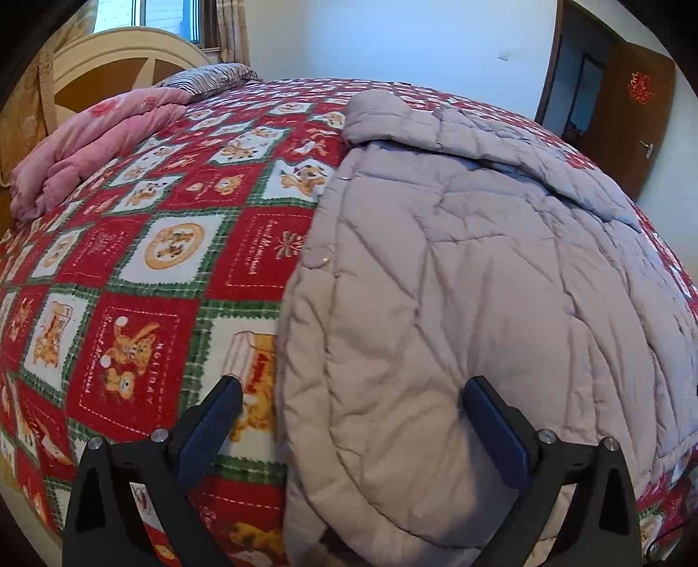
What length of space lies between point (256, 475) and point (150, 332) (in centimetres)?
10.2

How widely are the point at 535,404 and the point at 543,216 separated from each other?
7.29 inches

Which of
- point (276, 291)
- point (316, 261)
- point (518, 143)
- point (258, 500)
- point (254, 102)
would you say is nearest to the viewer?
point (258, 500)

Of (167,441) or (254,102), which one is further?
(254,102)

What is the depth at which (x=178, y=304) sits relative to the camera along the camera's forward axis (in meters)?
0.14

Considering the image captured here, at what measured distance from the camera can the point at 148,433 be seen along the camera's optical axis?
9.4 centimetres

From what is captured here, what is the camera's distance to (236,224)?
185 mm

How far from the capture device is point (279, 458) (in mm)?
98

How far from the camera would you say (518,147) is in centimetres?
24.4

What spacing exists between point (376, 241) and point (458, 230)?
0.06m

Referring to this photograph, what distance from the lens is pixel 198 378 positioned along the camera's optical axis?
0.12 m

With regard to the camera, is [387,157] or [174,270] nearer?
[174,270]

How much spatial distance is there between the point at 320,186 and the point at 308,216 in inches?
1.82

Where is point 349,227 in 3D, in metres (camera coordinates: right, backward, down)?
(-0.001, -0.146, -0.041)

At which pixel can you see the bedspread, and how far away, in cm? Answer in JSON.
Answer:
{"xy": [131, 340], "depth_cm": 12.1}

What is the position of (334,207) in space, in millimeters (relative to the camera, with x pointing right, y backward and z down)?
(-10, -159, -57)

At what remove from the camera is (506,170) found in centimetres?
22.8

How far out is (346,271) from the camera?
4.94 inches
